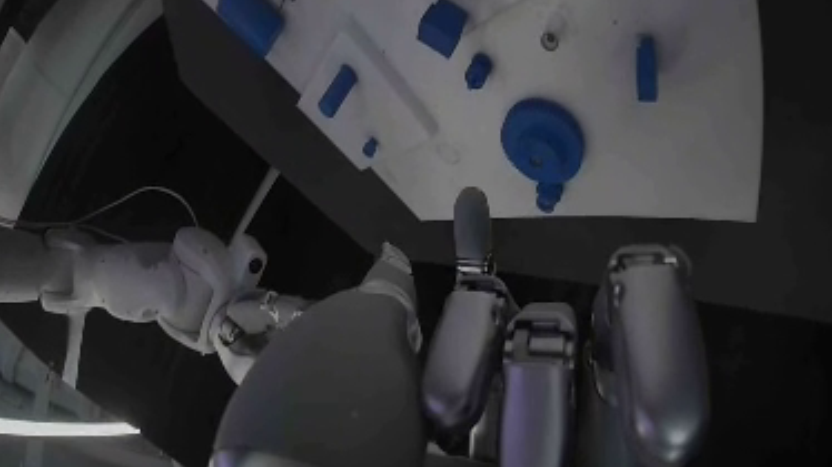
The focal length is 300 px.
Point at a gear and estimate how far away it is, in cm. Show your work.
Position in the image: (543, 143)
Endpoints: (512, 107), (575, 173)
Span in the image = √((575 - 512)² + (173 - 107)²) = 91 px
Actual span ≈ 5.9 cm
Distance = focal length · actual span / span in the image = 300 · 5.9 / 91 = 19.5 cm
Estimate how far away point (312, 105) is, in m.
0.315
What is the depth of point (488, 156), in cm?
26.6
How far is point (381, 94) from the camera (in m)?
0.247
